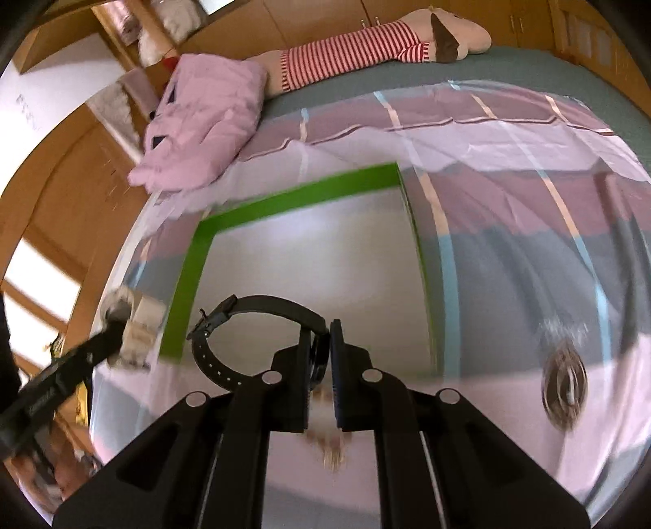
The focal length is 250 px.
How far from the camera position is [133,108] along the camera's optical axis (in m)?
0.550

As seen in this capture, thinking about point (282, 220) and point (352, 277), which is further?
point (282, 220)

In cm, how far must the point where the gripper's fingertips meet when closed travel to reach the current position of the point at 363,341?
11.3

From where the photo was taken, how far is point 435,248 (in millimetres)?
249

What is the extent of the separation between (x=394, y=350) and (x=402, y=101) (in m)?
0.502

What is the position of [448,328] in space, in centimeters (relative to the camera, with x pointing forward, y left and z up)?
(20.4, -11.6, -5.9)

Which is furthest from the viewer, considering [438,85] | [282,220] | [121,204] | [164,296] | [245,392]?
[121,204]

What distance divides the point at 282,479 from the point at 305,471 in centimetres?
2.8

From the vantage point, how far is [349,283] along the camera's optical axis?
0.882ft

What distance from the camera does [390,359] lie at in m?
0.210

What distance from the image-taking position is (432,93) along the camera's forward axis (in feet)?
1.390

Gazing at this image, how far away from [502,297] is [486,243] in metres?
0.063

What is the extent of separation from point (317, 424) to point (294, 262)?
0.192 metres

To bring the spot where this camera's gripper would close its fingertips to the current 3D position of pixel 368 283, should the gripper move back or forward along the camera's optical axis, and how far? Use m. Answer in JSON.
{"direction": "forward", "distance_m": 0.132}

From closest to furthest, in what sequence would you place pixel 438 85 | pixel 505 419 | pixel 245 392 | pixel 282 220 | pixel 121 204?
pixel 245 392 → pixel 505 419 → pixel 282 220 → pixel 438 85 → pixel 121 204

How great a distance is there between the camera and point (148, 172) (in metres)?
0.506

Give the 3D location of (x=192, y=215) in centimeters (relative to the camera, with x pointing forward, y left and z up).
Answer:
(49.3, 28.4, 10.9)

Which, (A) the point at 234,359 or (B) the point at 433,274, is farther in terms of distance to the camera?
(A) the point at 234,359

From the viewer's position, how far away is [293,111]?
2.036 feet

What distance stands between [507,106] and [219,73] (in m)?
0.786

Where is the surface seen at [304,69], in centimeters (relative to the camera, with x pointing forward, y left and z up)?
(68.8, 6.2, 69.2)

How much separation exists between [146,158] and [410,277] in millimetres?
730

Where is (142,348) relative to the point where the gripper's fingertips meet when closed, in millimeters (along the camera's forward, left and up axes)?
(22, 142, -29)

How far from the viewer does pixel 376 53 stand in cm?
62.2

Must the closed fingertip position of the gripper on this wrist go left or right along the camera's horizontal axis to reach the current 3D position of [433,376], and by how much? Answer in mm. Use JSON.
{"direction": "right", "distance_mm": 96}

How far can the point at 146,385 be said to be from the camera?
29.7cm

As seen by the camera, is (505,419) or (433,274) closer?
(505,419)
